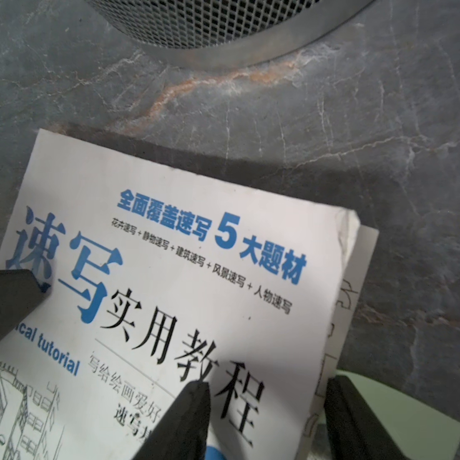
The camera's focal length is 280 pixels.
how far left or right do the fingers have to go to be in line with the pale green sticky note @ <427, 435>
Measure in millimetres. right: 56 mm
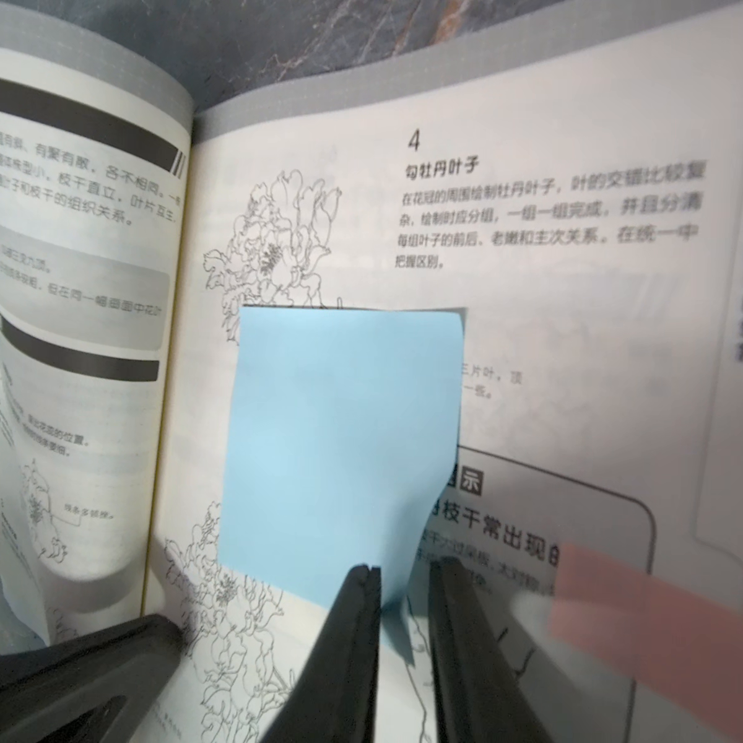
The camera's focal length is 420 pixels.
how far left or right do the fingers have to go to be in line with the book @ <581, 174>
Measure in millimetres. right: 35 mm
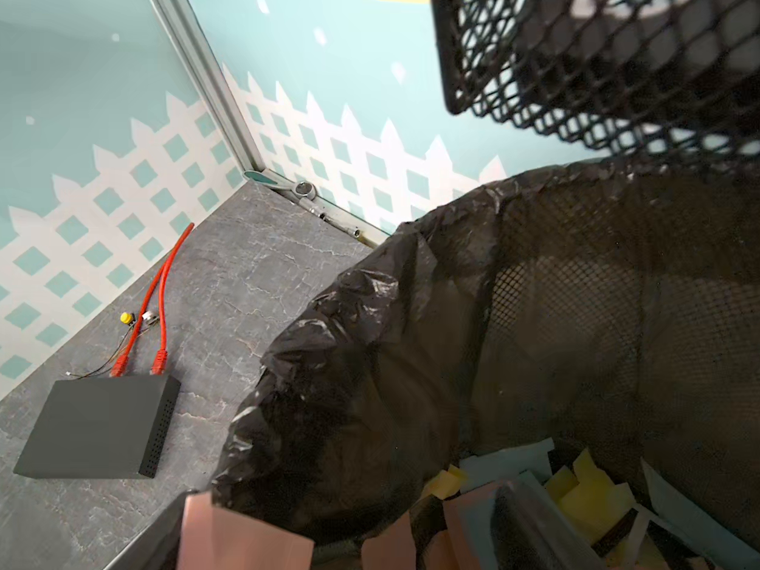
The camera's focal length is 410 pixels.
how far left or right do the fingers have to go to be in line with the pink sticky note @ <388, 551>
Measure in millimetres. right: 18 mm
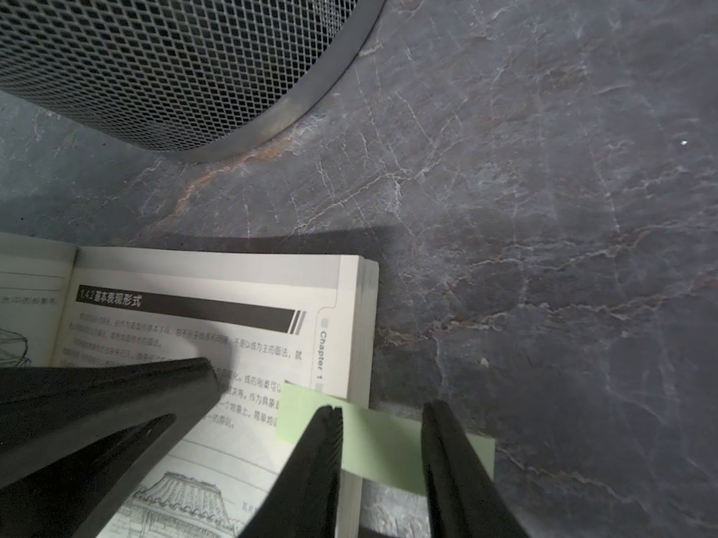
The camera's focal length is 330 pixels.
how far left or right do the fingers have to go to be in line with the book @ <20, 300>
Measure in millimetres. left: 185 mm
